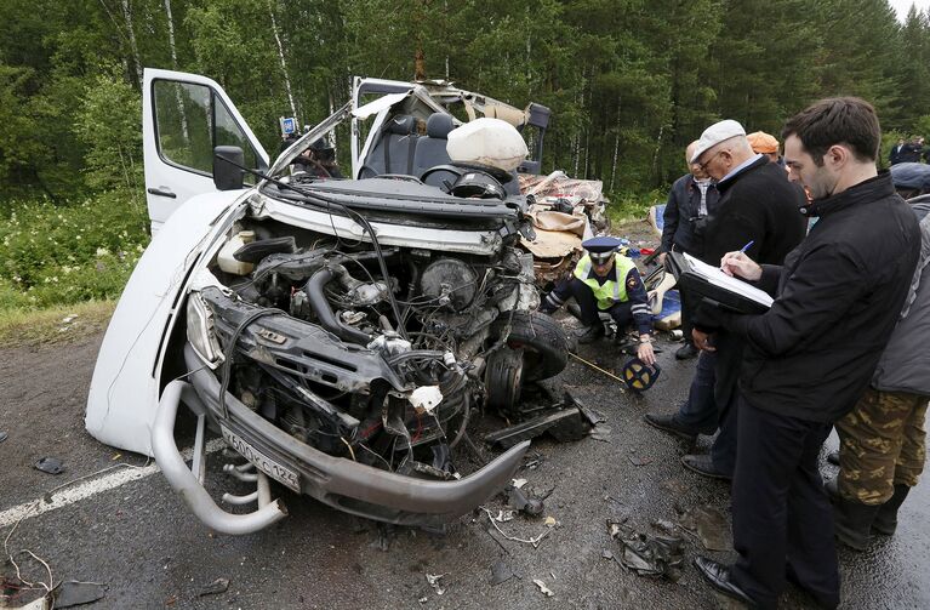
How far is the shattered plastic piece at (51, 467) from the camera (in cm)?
258.2
